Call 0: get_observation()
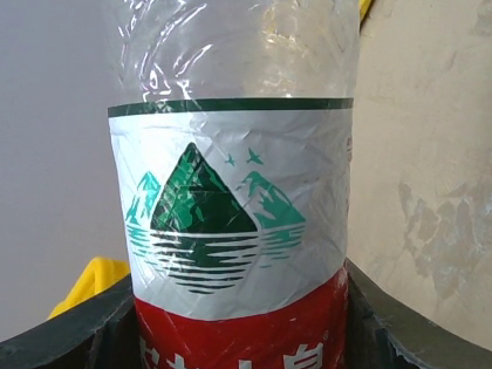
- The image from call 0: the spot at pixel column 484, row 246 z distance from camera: 34.2 centimetres
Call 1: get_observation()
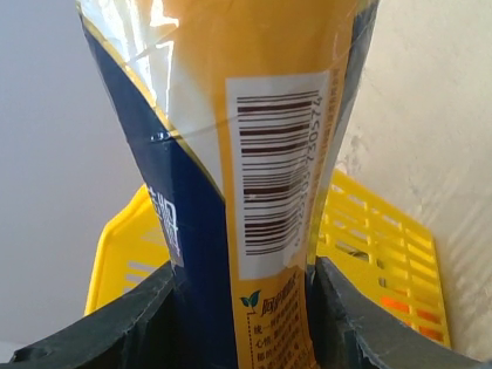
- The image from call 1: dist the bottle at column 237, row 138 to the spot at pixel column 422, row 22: 55.0 centimetres
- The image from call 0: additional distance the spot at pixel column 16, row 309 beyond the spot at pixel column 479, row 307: 29.3 centimetres
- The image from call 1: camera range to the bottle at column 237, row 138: 7.4 centimetres
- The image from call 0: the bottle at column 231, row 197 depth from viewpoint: 8.3 centimetres
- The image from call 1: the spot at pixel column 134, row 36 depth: 7.1 centimetres
